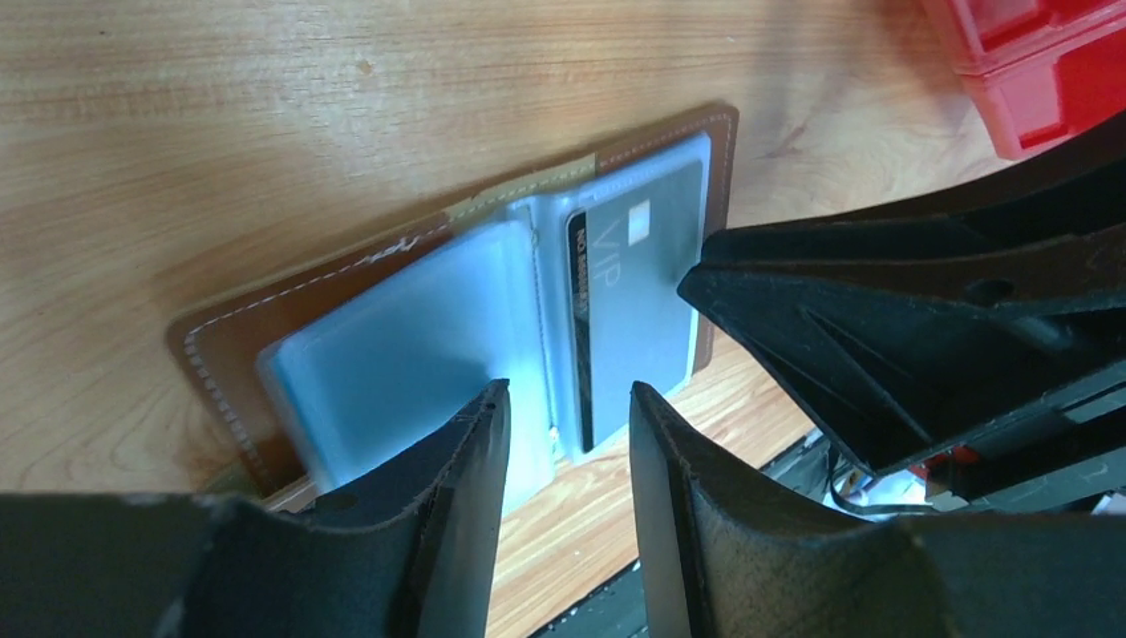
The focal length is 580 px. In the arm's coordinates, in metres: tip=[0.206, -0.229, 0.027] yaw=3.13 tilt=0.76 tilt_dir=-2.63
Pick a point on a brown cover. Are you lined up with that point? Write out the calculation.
Brown cover: pixel (221, 335)
Spot straight below the gripper: (535, 366)
Offset right in the picture ≈ -0.068 m
Offset up in the picture ≈ 0.032 m
Picture right, in the arm's axes = (cos(yaw), sin(yaw)) = (cos(3.13), sin(3.13)) = (-1.000, 0.012)
Picture up, in the arm's axes = (-sin(yaw), cos(yaw)) = (-0.012, -1.000)
Move = offset right × picture right + offset up × picture up = -0.068 × (-1.000, 0.012) + 0.032 × (-0.012, -1.000) = (0.068, -0.033) m
Goal = tip + move = (0.206, -0.229) + (0.068, -0.033) = (0.274, -0.262) m
Distance to move = √(0.068² + (-0.033)²) = 0.076 m
Lined up (within 0.02 m)? 0.076 ≥ 0.02, so no
